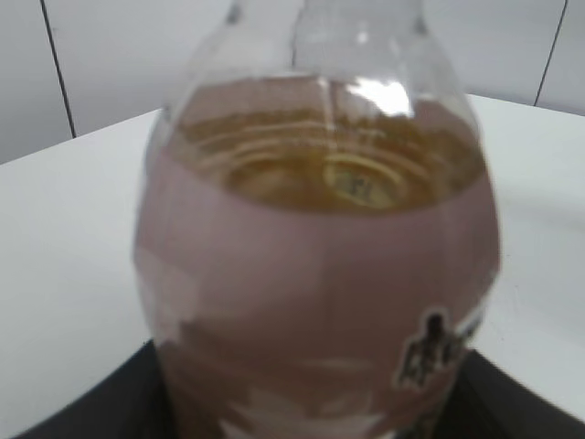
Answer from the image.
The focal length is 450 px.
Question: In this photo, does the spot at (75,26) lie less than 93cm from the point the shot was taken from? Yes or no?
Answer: yes

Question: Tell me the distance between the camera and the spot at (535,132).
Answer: 47.9cm

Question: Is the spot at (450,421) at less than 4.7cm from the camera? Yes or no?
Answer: no

